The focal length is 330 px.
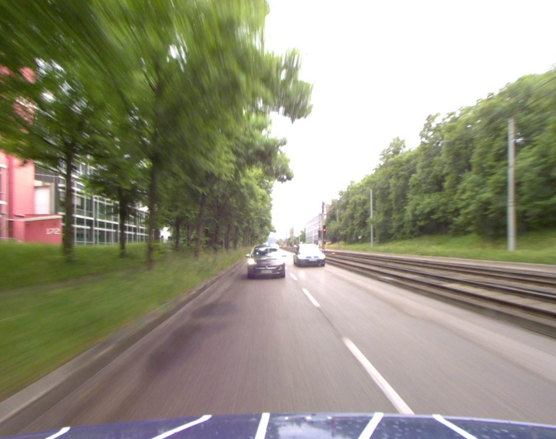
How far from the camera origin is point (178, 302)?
8525 millimetres

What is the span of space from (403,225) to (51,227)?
1929 inches

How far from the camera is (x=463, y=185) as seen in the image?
34.0 metres

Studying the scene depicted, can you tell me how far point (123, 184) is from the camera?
20306 mm

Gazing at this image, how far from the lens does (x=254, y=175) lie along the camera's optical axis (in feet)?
77.5

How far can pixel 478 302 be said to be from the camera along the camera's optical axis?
8.28 meters

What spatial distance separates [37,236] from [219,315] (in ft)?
131

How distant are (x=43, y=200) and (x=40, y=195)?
780mm

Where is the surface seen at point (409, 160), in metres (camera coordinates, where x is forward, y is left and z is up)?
(53.32, -20.15, 8.90)

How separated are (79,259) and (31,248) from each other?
280 centimetres

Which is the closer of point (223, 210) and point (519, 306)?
point (519, 306)

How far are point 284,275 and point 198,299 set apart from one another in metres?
7.22

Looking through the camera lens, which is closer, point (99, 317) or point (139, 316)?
point (99, 317)

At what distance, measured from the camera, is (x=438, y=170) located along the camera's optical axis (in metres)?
44.6

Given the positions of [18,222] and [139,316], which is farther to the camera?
[18,222]

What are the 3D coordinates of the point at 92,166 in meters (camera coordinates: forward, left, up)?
(18.66, 10.43, 2.94)

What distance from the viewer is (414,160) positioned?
52094mm

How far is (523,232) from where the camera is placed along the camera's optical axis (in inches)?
1238

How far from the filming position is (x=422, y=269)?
18701 mm

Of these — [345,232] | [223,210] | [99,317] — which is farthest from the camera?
[345,232]

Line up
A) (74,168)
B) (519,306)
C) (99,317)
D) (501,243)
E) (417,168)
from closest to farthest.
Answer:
(99,317)
(519,306)
(74,168)
(501,243)
(417,168)

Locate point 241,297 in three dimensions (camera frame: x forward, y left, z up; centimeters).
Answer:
(1025, 116, -245)

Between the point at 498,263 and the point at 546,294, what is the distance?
1828cm
